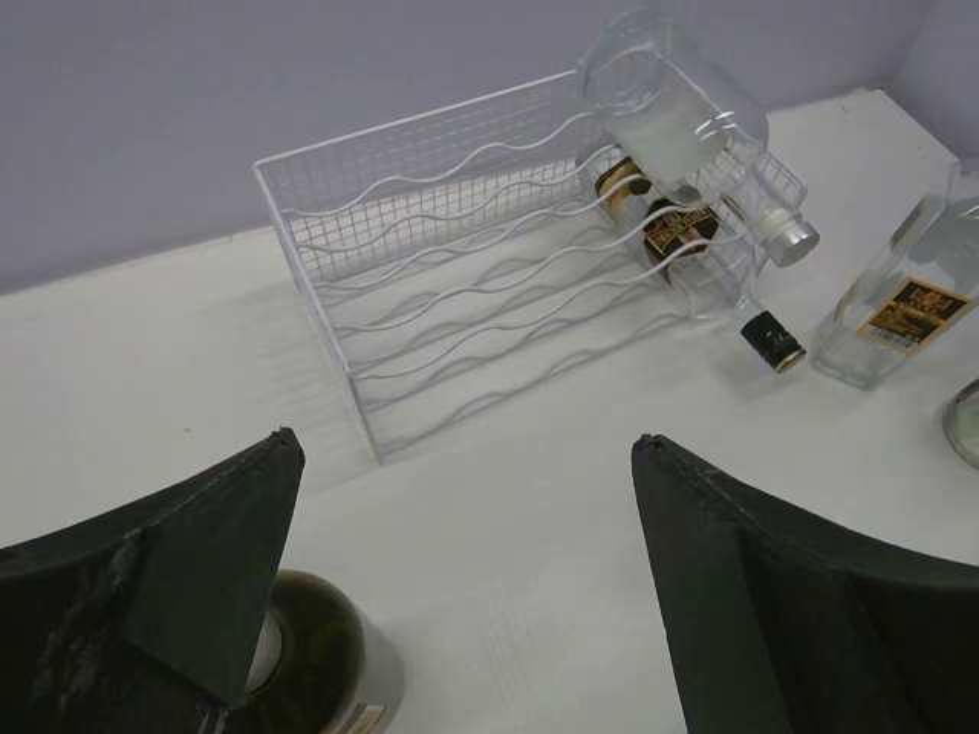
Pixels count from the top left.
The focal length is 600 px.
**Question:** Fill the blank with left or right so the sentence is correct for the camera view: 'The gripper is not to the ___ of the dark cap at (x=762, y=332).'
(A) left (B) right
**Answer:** (B)

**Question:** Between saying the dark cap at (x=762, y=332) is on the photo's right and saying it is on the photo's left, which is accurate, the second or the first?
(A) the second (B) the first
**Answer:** (B)

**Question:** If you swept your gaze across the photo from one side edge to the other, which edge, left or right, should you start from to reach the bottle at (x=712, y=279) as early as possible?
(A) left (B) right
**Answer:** (B)

